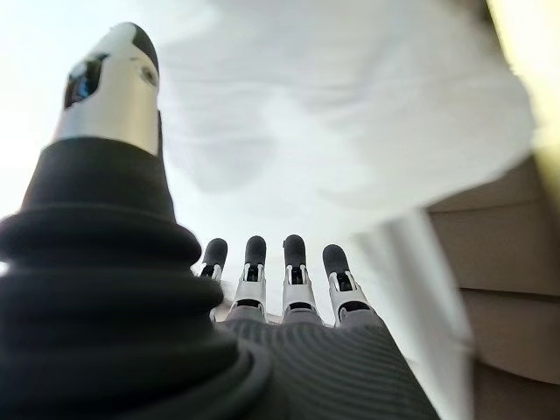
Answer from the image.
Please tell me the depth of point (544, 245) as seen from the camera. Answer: 0.399 meters.
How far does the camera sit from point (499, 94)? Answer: It's 0.372 meters away.
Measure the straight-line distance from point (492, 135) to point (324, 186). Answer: Approximately 0.234 meters.
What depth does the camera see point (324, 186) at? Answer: 0.408 meters from the camera.
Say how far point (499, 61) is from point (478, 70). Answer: Around 0.031 meters, point to point.
